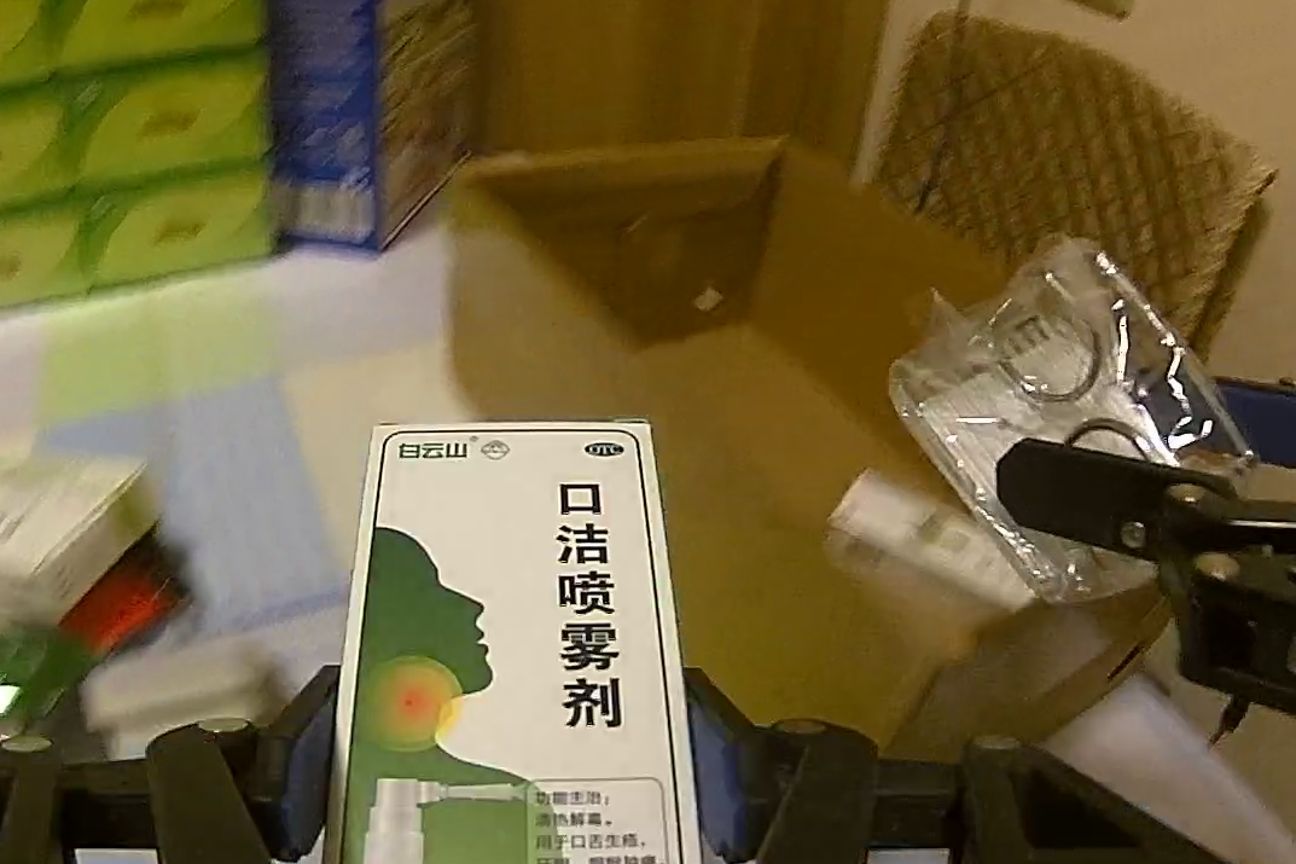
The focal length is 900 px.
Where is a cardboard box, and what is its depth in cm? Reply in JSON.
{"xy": [516, 759], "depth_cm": 11.2}
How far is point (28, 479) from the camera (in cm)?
35.1
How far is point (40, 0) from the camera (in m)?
0.40
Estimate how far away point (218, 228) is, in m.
0.55
